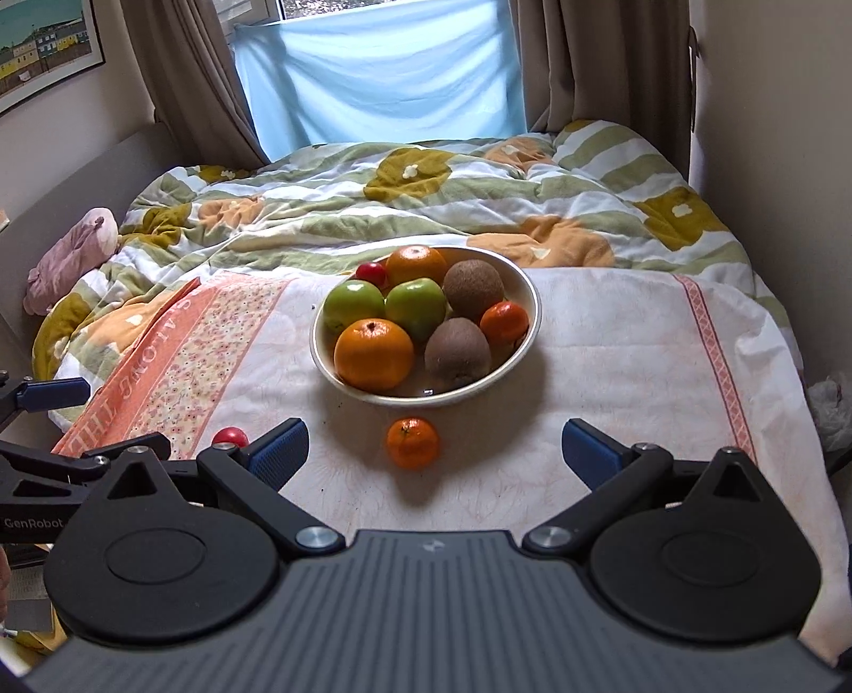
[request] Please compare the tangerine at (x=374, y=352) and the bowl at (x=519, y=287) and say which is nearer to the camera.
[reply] the tangerine
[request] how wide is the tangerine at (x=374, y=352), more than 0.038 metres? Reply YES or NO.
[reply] YES
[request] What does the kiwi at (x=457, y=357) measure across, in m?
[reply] around 0.050 metres
